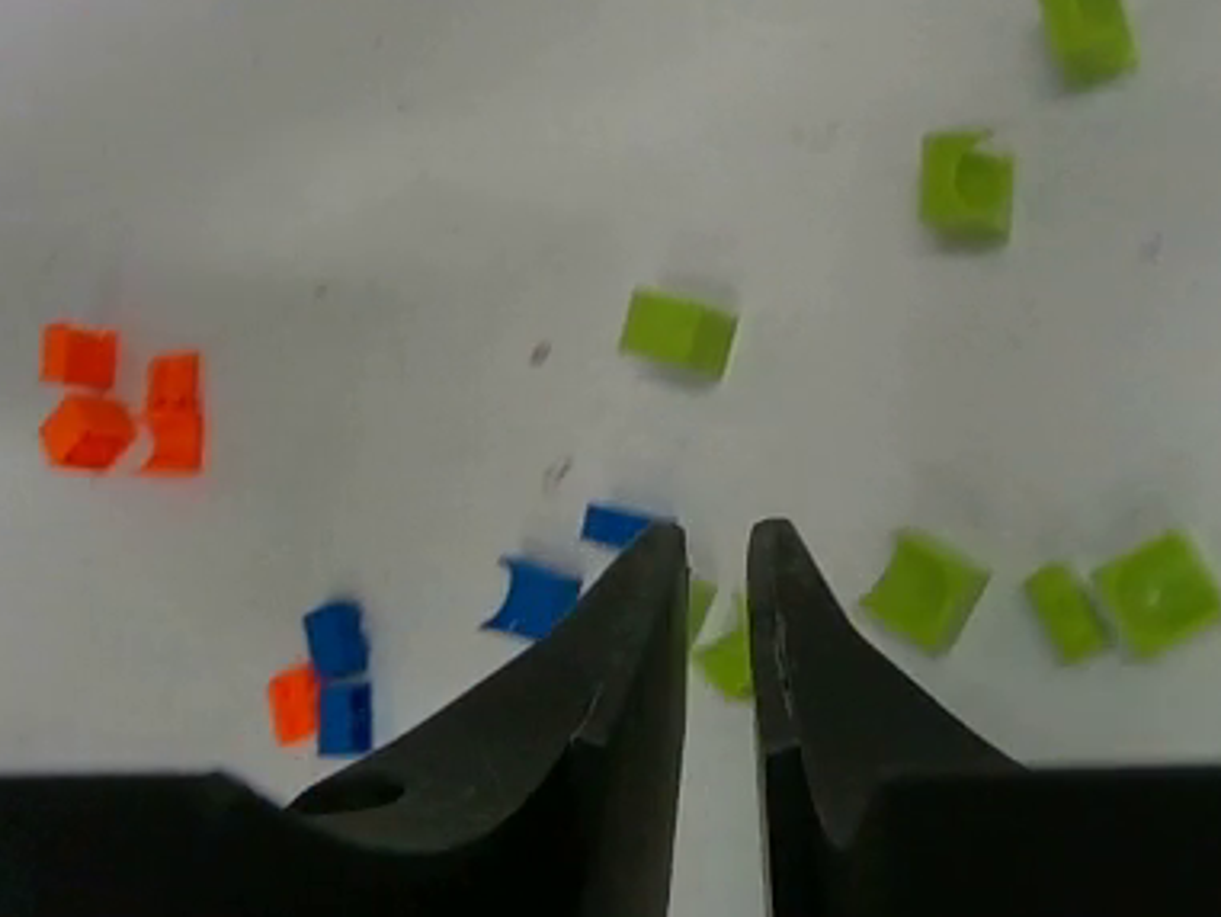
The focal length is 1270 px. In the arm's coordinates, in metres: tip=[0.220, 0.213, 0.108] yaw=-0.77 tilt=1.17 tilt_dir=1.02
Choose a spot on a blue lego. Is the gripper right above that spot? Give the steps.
Blue lego: at (539, 581)
Going straight down, the gripper lands at: (946, 592)
Offset right in the image ≈ -0.090 m
Offset up in the image ≈ 0.006 m
Image right, in the arm's axes = (cos(yaw), sin(yaw)) = (cos(-0.77), sin(-0.77)) = (0.718, -0.696)
Image up, in the arm's axes = (-sin(yaw), cos(yaw)) = (0.696, 0.718)
Move = offset right × image right + offset up × image up = -0.090 × (0.718, -0.696) + 0.006 × (0.696, 0.718) = (-0.060, 0.067) m
Target = tip + move = (0.220, 0.213) + (-0.060, 0.067) = (0.160, 0.280) m
Length of the move = √((-0.060)² + 0.067²) = 0.090 m
Lined up (within 0.02 m)? 0.090 ≥ 0.02, so no
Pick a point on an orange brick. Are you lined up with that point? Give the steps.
Orange brick: at (91, 431)
Going straight down, the gripper lands at: (946, 592)
Offset right in the image ≈ -0.224 m
Offset up in the image ≈ 0.050 m
Image right, in the arm's axes = (cos(yaw), sin(yaw)) = (cos(-0.77), sin(-0.77)) = (0.718, -0.696)
Image up, in the arm's axes = (-sin(yaw), cos(yaw)) = (0.696, 0.718)
Move = offset right × image right + offset up × image up = -0.224 × (0.718, -0.696) + 0.050 × (0.696, 0.718) = (-0.126, 0.192) m
Target = tip + move = (0.220, 0.213) + (-0.126, 0.192) = (0.094, 0.405) m
Length of the move = √((-0.126)² + 0.192²) = 0.230 m
Lined up (within 0.02 m)? 0.230 ≥ 0.02, so no
